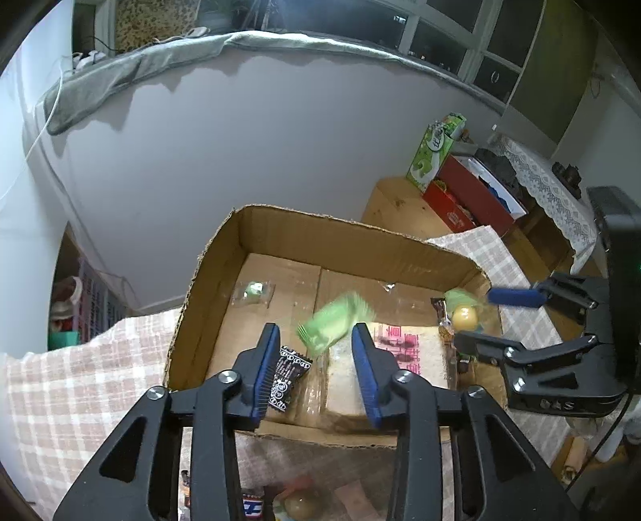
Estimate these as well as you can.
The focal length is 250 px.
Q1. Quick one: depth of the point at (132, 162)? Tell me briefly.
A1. I'd estimate 15.3 in.

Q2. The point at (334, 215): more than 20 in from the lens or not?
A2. Yes.

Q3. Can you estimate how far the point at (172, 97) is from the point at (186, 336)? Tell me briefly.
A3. About 18.1 in.

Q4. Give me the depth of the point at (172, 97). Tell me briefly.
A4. 13.0 in from the camera.

